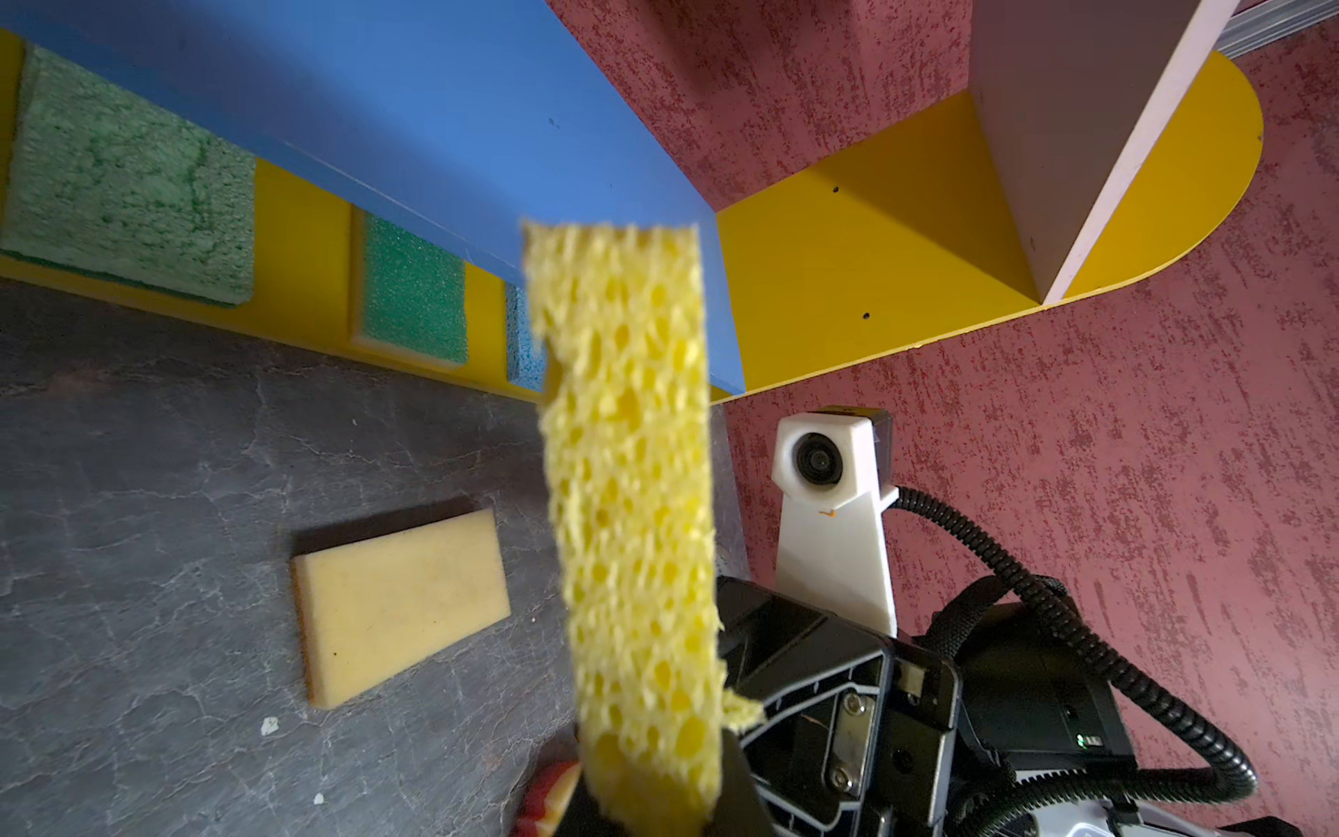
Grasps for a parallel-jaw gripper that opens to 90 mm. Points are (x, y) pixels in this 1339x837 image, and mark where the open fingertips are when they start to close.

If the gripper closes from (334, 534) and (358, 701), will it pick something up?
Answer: Yes

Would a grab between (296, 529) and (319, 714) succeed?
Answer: No

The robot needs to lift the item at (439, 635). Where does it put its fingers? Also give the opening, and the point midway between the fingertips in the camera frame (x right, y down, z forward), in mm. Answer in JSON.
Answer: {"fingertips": [[395, 513], [421, 673]], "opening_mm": 90, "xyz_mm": [-155, 100, 284]}

